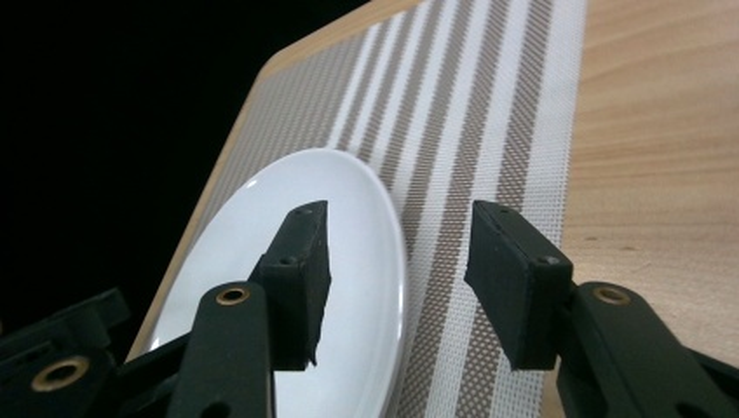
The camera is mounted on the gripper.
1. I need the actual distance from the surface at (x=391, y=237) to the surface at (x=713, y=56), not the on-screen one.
Around 12.6 centimetres.
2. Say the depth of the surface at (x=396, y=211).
Around 16.7 centimetres.
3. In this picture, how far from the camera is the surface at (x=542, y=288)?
Around 7.1 centimetres.
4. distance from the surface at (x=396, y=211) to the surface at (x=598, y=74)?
Around 9.6 centimetres.
